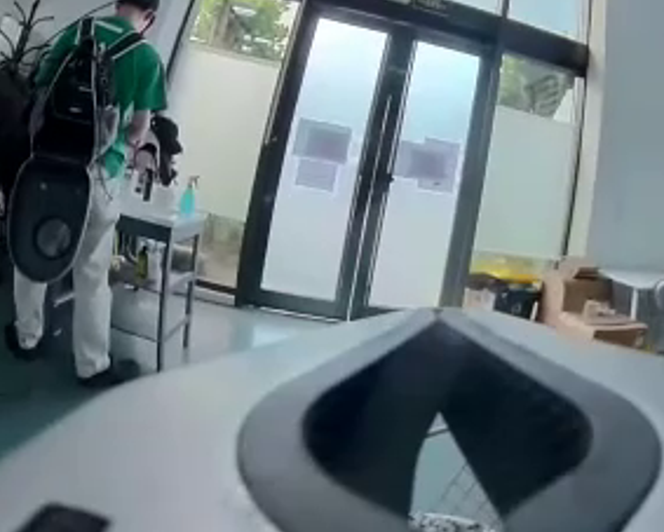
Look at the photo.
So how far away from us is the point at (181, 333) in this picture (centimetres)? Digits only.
219.9

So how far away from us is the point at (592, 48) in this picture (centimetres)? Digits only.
203.2

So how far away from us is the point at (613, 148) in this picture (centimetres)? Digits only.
209.3

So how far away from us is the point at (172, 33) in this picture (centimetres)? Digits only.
222.9

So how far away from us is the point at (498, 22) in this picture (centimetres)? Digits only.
212.2

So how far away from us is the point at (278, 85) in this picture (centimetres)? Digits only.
240.4

